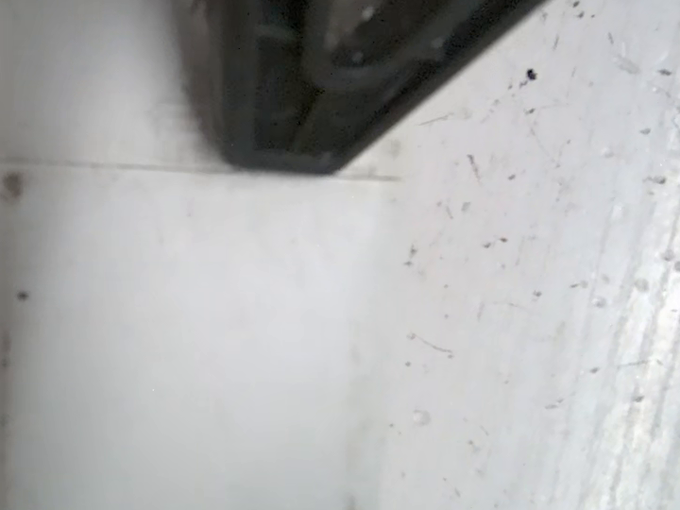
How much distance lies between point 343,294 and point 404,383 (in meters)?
0.093

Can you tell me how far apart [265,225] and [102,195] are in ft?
0.063

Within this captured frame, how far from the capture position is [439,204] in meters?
0.168

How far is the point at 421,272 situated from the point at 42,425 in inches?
4.40

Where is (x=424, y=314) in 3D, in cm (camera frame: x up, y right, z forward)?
(-1.3, 1.8, 16.8)

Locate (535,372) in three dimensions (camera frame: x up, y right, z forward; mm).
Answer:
(-26, 43, 170)

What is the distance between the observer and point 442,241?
16.8cm

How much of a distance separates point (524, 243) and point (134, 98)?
0.120 meters

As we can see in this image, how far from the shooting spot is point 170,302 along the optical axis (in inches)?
2.86

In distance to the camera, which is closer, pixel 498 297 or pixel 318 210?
pixel 318 210

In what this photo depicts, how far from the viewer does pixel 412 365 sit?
168 mm

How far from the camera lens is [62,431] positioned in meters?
0.071

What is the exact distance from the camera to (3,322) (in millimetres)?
68

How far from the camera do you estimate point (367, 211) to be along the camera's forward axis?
3.10 inches

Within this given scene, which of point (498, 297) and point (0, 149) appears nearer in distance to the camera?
point (0, 149)

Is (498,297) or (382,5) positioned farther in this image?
(498,297)

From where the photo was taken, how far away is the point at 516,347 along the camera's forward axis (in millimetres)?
169

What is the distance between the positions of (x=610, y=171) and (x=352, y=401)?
0.113m

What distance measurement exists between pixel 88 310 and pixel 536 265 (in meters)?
0.123

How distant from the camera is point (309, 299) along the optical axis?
0.254 ft

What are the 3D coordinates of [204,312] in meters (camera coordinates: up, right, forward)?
(-0.006, -0.016, 0.074)
